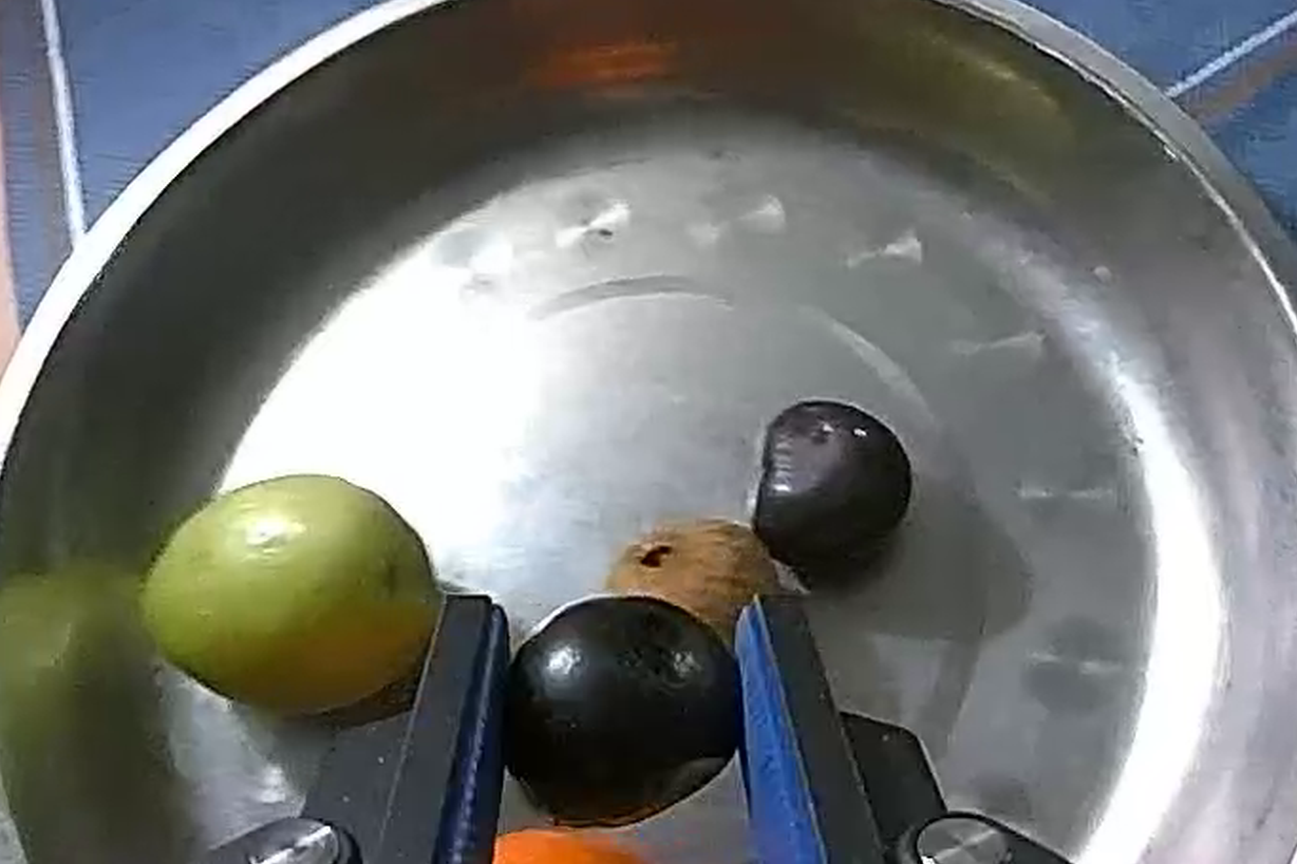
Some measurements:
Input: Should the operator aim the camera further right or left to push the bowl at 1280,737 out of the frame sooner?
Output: left
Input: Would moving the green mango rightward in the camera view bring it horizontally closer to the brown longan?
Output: yes
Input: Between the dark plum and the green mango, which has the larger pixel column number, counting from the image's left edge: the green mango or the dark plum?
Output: the dark plum
